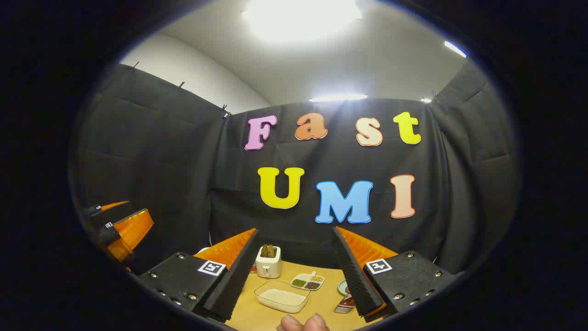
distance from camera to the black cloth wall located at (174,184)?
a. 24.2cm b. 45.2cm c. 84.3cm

c

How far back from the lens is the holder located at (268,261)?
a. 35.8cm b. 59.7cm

b

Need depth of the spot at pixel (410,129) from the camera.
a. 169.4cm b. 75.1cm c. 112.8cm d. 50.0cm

b

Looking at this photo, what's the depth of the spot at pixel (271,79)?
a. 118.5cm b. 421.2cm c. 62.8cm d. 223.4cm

d

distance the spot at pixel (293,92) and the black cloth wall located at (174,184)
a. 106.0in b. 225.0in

a

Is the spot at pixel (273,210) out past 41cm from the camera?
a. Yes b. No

a

